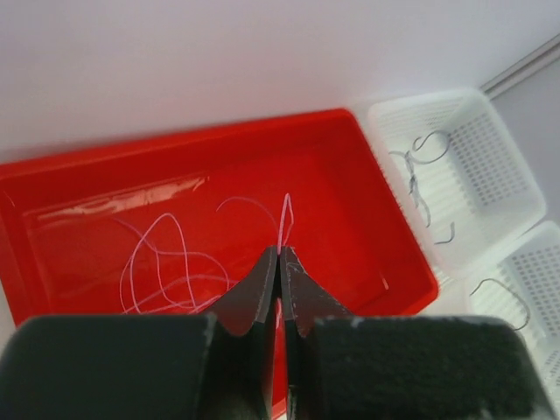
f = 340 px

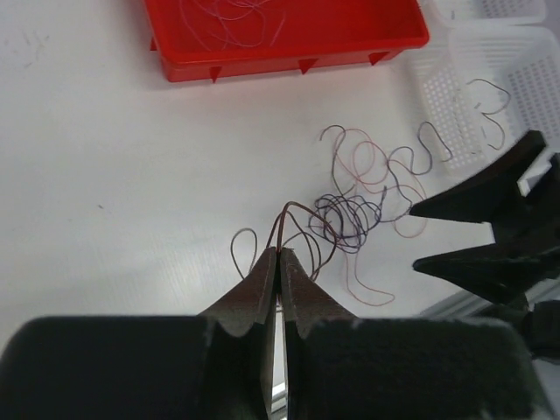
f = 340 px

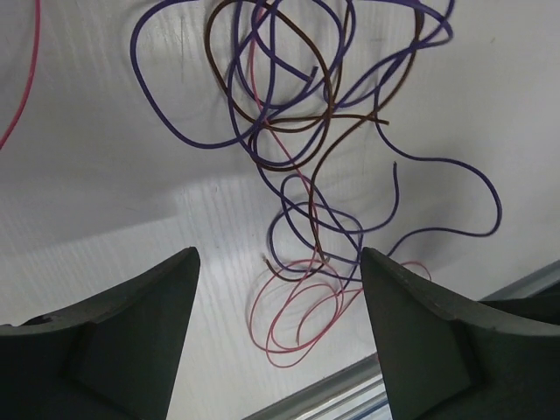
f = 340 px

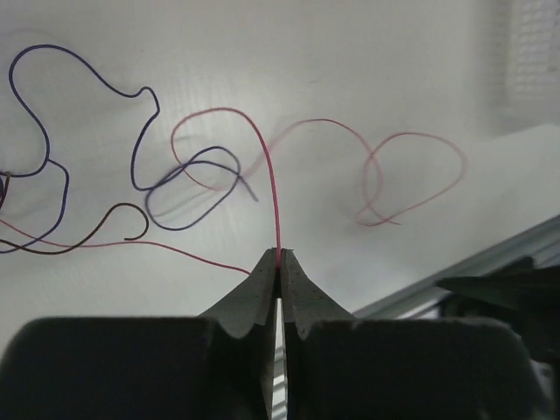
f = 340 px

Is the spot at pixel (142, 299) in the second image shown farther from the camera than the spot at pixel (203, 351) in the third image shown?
Yes.
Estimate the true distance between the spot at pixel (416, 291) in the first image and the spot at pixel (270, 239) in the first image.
About 21.0 centimeters.
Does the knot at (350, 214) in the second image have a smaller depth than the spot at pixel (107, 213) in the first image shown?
No.
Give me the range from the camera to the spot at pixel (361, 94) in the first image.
About 47.1 centimeters.
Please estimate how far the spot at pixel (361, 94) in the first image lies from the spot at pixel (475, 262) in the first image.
About 28.1 centimeters.
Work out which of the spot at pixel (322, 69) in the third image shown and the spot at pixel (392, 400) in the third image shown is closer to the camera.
The spot at pixel (392, 400) in the third image shown.
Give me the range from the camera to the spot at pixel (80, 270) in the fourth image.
About 27.1 centimeters.
